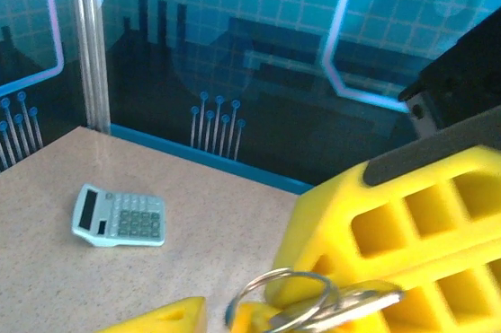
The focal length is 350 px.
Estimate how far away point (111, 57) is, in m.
0.786
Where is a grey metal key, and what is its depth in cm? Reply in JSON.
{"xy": [365, 305], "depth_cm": 6.6}
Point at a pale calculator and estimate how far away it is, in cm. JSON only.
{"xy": [120, 216], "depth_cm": 58.1}
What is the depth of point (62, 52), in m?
0.723
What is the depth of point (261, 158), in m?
0.784
